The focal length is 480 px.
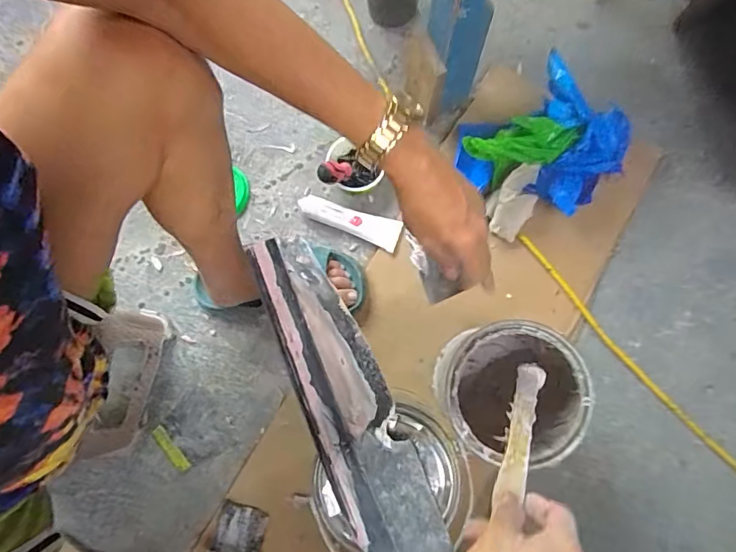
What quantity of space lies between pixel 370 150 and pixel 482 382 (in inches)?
18.67

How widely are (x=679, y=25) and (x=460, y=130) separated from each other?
1.468ft

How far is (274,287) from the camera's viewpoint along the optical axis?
0.503 meters

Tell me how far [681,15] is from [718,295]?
0.489 metres

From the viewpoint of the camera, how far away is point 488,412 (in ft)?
2.404

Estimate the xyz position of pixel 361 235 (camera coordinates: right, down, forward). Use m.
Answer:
(-0.010, -0.064, 0.765)

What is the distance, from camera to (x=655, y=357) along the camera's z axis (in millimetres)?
735

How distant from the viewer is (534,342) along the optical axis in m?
0.730

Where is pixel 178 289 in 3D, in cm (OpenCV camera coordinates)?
(-30.6, 2.1, 78.9)

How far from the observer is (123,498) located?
0.736 metres

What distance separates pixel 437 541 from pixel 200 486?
0.394 m

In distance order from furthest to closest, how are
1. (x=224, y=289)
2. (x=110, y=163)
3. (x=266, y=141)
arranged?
1. (x=266, y=141)
2. (x=224, y=289)
3. (x=110, y=163)

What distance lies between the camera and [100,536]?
0.724m

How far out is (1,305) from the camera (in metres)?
0.269

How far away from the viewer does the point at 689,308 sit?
2.437 feet

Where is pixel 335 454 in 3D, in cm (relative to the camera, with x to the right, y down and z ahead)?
(-3.2, 18.0, 48.8)

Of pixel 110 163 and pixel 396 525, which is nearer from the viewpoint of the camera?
pixel 110 163

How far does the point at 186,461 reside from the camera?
0.739m

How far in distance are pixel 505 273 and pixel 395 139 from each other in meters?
0.434

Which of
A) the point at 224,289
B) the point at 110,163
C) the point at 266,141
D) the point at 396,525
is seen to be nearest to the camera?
the point at 110,163

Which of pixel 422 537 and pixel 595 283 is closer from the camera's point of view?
pixel 422 537

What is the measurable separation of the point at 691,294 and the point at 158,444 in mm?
857
